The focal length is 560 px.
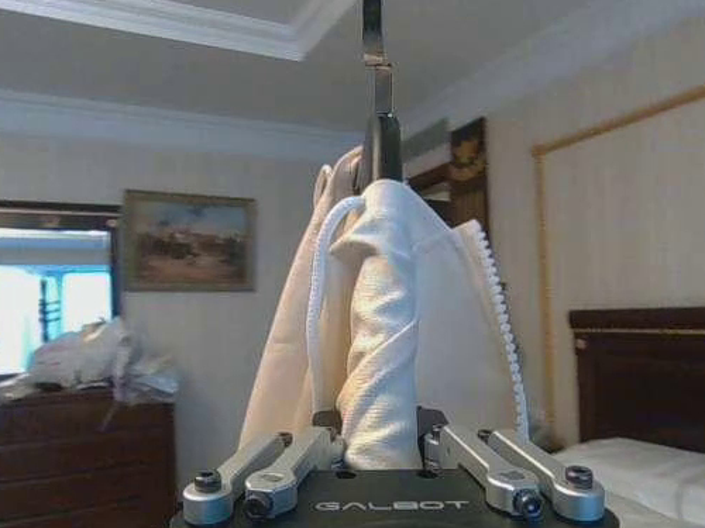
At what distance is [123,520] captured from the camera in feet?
8.928

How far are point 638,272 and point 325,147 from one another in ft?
7.794

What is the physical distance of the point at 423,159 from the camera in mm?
3657

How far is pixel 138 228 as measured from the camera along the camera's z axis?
3.367m

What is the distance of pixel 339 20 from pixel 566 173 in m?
1.243

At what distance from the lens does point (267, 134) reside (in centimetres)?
381.9

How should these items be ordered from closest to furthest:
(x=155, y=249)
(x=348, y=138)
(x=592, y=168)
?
(x=592, y=168), (x=155, y=249), (x=348, y=138)

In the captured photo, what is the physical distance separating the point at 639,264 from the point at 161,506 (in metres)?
2.567

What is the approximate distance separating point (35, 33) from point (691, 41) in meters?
2.689

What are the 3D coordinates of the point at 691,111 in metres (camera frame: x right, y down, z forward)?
(1.257, -0.563, 2.094)

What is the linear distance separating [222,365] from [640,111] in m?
2.674

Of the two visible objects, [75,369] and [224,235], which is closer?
[75,369]

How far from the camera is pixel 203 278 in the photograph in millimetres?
3522

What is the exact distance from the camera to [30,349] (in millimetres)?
2993

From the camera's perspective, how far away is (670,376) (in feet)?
6.802

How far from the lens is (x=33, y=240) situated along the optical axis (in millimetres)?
3065

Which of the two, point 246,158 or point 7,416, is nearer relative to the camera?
point 7,416

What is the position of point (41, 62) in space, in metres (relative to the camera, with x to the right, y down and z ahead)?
(-1.541, -0.999, 2.773)

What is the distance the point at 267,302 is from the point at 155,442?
1.201 m

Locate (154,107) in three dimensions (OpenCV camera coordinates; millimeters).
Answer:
(-1209, -953, 3421)

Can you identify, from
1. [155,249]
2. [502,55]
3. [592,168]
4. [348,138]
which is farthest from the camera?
[348,138]

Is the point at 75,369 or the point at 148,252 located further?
the point at 148,252

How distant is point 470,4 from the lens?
8.028ft
